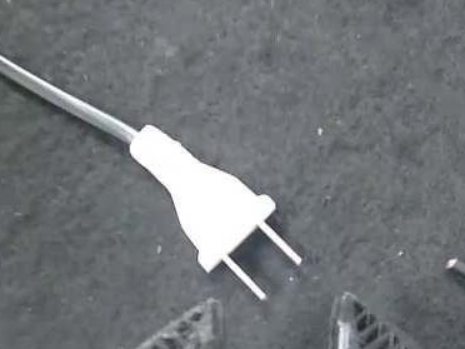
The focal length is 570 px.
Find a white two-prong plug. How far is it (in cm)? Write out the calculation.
Position in the image: (219, 210)
Opposite edges: (192, 241), (232, 176)
Size in pixels = √((232 - 192)² + (241 - 176)²) = 76 px
True size ≈ 2.0 cm
Distance = focal length · true size / size in pixels = 570 · 2.0 / 76 = 15.0 cm
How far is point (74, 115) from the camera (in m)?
0.16
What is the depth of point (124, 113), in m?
0.16
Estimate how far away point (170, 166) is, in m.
0.15
